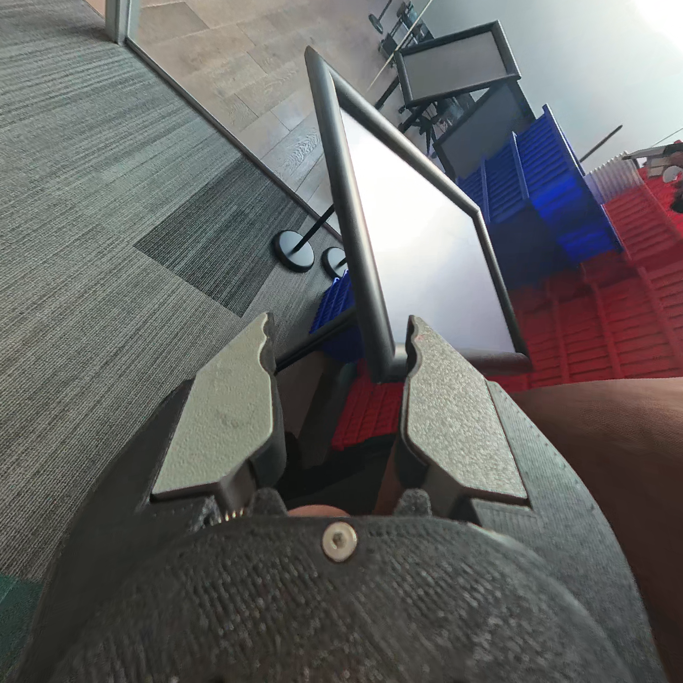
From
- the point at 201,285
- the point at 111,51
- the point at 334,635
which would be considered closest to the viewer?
the point at 334,635

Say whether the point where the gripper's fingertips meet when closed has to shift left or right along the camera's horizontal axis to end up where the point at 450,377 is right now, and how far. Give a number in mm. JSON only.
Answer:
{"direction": "right", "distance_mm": 35}

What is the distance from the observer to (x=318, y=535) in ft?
0.167

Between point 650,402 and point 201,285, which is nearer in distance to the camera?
point 650,402

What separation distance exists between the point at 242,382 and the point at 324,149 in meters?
0.173

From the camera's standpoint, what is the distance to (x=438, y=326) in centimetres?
21.7

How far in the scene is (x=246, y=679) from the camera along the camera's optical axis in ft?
0.121

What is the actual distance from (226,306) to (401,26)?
4818 millimetres

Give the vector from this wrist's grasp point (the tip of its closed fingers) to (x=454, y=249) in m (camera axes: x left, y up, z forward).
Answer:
(-0.122, 0.084, 0.155)

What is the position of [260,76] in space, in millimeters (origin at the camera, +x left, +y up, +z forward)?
(525, 1726, 1867)

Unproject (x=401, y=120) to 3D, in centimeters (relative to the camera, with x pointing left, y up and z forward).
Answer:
(-66.1, 245.4, 318.1)

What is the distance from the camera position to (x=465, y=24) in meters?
1.017

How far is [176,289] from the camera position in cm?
111.1

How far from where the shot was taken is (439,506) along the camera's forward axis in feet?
0.221

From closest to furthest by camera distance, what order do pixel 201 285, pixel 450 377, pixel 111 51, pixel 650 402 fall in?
pixel 450 377 → pixel 650 402 → pixel 201 285 → pixel 111 51

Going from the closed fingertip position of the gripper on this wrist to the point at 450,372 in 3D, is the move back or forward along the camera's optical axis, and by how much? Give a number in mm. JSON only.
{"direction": "back", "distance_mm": 58}

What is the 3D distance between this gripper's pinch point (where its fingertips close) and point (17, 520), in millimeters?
1055

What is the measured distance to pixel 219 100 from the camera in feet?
5.161

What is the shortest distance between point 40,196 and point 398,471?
141.7 cm

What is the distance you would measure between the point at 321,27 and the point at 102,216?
10.113 feet

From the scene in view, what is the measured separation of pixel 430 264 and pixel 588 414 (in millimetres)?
201

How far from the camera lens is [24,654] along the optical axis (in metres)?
0.042

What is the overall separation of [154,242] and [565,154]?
1327 mm

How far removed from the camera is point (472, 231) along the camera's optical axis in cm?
38.1

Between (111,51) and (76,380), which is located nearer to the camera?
(76,380)

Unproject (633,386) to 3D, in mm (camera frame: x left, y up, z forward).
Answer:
(-274, -42, 270)

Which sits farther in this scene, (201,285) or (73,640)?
(201,285)
